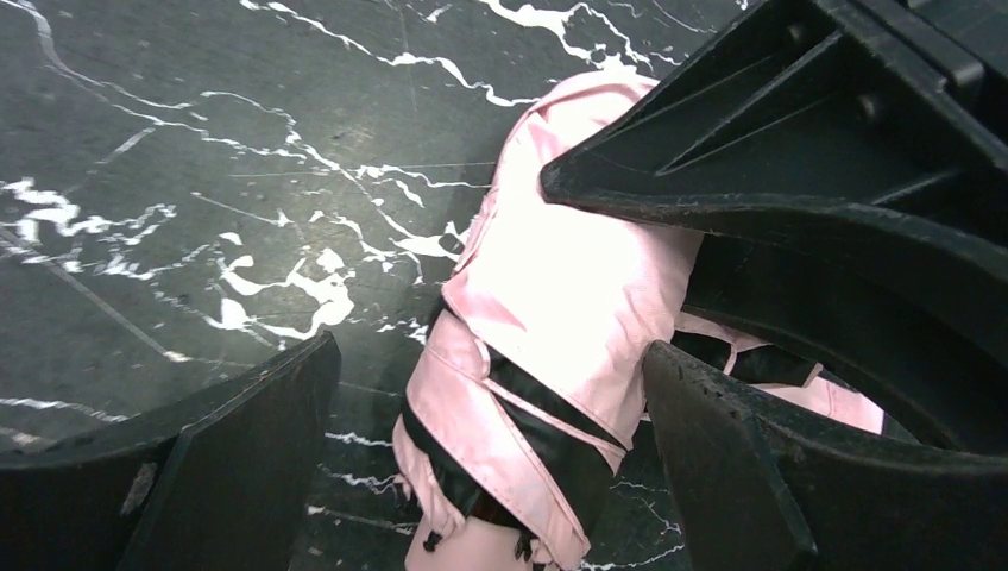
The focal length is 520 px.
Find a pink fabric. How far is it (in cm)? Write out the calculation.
Position in the image: (572, 320)
Edges: (456, 269), (650, 342)
Apparent size = √((650 − 456)² + (342 − 269)²) = 207 px
True size ≈ 5.9 cm
Depth = focal length × true size ÷ apparent size = 520 × 5.9 ÷ 207 = 14.8 cm
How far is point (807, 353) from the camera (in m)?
0.146
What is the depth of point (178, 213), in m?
0.158
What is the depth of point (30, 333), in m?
0.144
